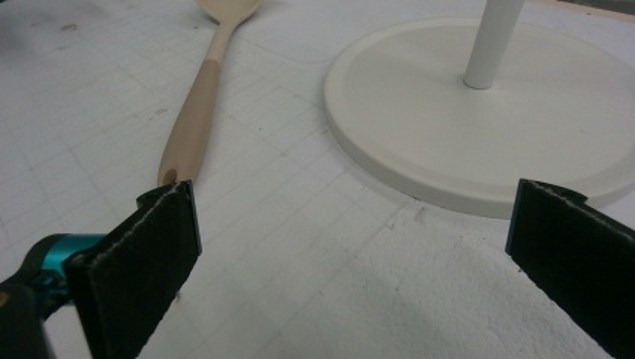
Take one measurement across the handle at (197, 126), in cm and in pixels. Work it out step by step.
Actual size ≈ 2.0 cm
Endpoints: (177, 120), (209, 130)
Apparent size = √((209 - 177)² + (130 - 120)²) = 34 px
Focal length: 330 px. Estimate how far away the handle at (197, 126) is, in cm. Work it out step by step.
Distance = focal length × actual size / apparent size = 330 × 2.0 / 34 = 19.4 cm
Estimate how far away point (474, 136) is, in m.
0.187
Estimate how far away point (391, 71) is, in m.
0.238
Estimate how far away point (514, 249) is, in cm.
9.0
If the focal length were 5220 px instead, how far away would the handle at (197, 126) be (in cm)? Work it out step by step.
Distance = focal length × actual size / apparent size = 5220 × 2.0 / 34 = 307.1 cm
